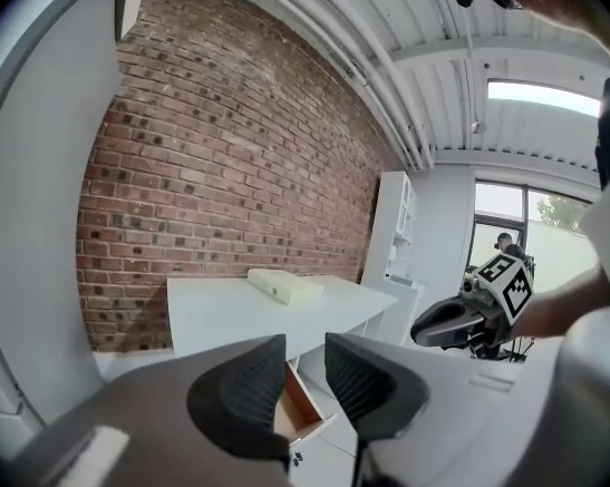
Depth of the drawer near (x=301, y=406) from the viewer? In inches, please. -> 15.5 inches
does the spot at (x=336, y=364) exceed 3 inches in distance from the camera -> yep
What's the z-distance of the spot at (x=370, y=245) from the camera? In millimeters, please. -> 1788 millimeters
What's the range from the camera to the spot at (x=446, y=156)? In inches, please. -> 85.5 inches
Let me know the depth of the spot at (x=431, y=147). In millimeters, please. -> 2220 millimeters
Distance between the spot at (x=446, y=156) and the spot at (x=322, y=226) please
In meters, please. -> 2.774 meters
